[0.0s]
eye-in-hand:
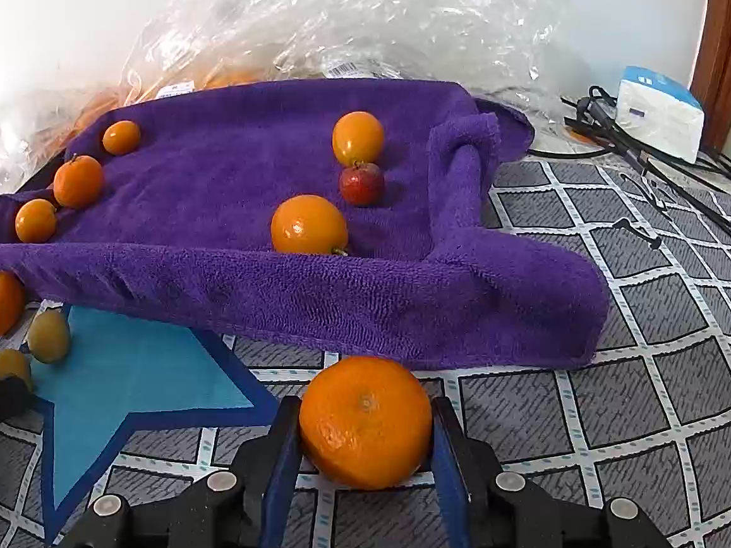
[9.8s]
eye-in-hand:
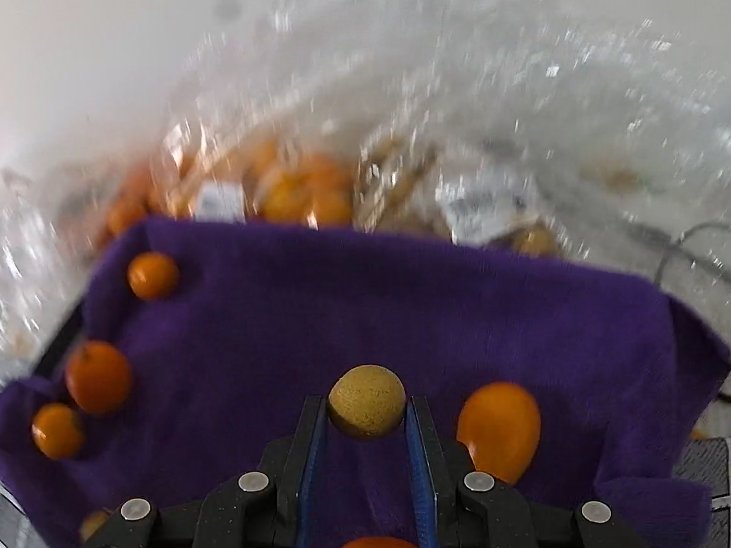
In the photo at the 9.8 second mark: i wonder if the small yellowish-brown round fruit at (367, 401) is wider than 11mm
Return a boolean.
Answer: true
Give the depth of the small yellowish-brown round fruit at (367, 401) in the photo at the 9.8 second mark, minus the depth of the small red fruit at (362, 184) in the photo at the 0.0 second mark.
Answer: -72mm
